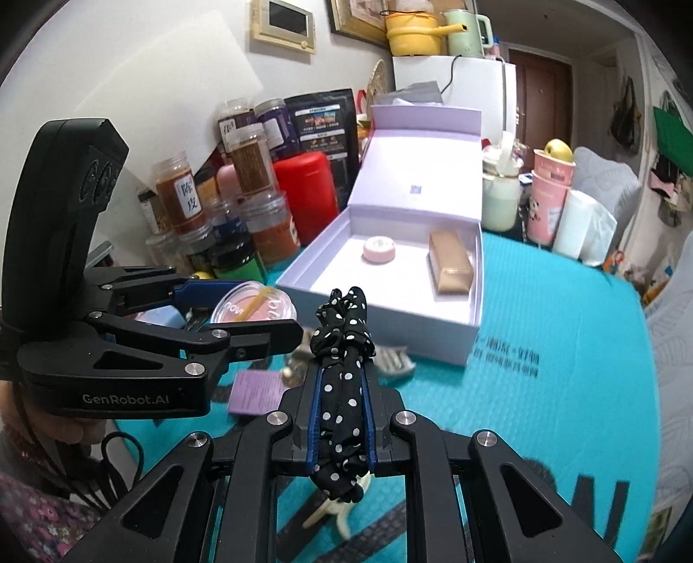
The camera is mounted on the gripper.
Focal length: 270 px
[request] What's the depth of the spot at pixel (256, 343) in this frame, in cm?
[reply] 11.4 cm.
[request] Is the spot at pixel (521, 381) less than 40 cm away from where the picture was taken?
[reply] Yes.
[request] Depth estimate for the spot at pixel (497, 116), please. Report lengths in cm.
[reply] 73.1 cm.
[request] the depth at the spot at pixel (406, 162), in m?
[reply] 0.429 m.
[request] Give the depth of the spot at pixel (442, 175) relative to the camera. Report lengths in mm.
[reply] 397 mm.
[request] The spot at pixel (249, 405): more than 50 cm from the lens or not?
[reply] No.
